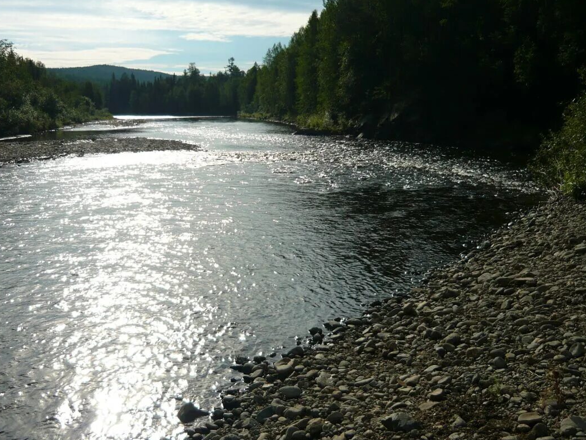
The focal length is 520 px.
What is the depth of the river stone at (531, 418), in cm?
662.9
